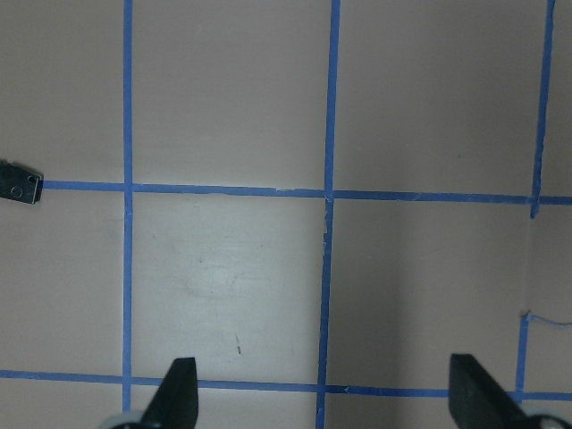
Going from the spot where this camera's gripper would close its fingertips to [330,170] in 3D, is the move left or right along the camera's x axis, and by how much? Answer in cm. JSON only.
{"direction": "right", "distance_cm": 3.7}

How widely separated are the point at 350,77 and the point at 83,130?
32.2 cm

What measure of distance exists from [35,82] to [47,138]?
66 millimetres

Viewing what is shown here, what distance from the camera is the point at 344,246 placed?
498mm

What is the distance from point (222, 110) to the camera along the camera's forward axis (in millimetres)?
488

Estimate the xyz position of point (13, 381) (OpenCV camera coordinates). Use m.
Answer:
(-0.345, 0.208, 0.518)

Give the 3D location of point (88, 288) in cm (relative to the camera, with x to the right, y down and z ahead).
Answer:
(-24.4, 8.8, 50.8)

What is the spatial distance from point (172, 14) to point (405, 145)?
1.021ft

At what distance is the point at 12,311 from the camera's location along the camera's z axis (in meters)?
0.51

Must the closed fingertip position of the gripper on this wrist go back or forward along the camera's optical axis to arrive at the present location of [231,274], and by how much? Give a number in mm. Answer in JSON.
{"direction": "forward", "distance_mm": 343}

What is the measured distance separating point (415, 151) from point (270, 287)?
236mm

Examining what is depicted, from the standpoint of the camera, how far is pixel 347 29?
47.8cm

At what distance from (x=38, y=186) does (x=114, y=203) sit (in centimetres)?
9.2

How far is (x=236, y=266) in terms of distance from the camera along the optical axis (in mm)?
502

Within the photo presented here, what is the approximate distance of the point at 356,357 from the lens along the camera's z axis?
50.7 cm

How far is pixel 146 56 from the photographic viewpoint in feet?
1.59

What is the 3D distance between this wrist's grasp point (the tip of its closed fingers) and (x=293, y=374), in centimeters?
37.6

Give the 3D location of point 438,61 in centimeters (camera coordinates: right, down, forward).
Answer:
(17.3, -17.9, 47.9)

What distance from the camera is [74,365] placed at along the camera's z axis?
0.52 m

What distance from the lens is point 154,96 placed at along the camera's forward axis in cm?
48.9

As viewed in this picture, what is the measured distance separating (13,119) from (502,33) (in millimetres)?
583

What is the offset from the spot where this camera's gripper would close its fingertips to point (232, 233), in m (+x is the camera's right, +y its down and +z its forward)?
(-0.079, -0.036, 0.339)
